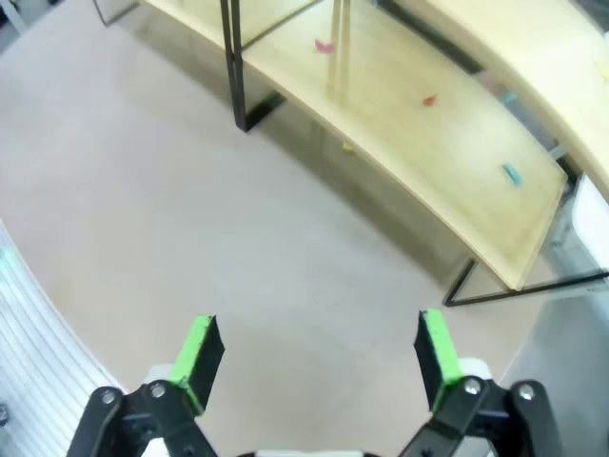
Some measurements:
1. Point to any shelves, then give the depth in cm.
428,181, 33 centimeters
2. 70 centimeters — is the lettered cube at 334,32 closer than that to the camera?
No lettered cube in view, so I can't say.
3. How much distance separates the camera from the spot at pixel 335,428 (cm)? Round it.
Roughly 41 centimeters.
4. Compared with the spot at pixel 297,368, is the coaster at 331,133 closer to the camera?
I can't spot any coaster.
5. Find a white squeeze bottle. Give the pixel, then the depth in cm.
The camera can't see the white squeeze bottle from here.
